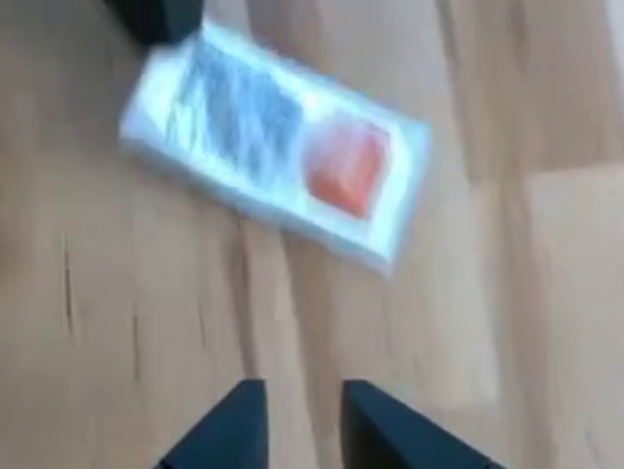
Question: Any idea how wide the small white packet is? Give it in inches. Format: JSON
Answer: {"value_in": 1.4}

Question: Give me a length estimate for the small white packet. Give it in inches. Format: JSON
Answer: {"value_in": 2.5}

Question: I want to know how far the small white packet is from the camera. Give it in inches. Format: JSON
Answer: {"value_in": 5.6}

